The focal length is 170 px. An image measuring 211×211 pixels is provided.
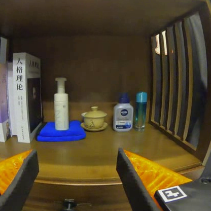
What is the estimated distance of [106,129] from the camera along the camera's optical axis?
1.794 feet

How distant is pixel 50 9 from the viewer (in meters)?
0.294

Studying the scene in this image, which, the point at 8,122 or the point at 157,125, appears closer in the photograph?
the point at 8,122

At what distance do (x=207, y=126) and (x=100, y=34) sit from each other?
460 mm

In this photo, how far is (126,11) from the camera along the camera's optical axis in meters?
0.322

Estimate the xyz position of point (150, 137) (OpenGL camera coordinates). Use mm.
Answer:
(131, -108, -463)

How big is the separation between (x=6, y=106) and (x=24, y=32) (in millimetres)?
275

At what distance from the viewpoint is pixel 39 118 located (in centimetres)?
50.5

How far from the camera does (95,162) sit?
328mm

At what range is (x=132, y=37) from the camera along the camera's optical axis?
55.4 centimetres

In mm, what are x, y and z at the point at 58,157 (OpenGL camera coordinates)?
(-99, -132, -338)

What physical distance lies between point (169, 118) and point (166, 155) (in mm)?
157

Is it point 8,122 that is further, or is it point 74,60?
point 74,60

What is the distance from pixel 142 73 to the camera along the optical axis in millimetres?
588

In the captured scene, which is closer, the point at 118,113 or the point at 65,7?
the point at 65,7

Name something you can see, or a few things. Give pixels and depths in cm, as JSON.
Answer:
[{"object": "small dark knob", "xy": [69, 205], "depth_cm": 25.7}, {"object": "countertop", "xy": [83, 154], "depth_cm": 36.2}, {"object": "wooden cabinet", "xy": [78, 6], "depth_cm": 29.3}, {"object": "folded blue cloth", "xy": [61, 136], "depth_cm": 42.5}, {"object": "teal bottle", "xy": [141, 110], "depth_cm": 51.8}, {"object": "lidded tea cup", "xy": [94, 119], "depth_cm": 49.5}]

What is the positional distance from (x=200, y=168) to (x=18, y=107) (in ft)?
1.451

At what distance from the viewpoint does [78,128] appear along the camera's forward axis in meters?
0.482
